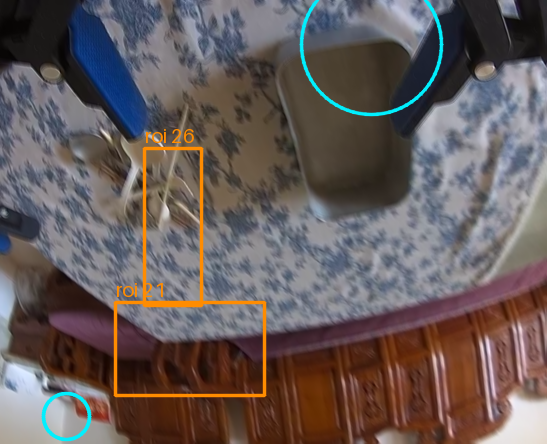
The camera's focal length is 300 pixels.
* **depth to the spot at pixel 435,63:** 7.5 centimetres
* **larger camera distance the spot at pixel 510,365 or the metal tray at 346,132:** the spot at pixel 510,365
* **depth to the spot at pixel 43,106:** 26.3 centimetres
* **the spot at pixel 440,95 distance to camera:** 8.2 centimetres
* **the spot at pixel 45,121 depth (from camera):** 27.8 centimetres
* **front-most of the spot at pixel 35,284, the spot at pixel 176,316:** the spot at pixel 176,316
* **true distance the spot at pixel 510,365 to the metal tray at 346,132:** 155.1 centimetres
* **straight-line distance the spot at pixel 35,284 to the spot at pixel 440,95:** 200.7 centimetres
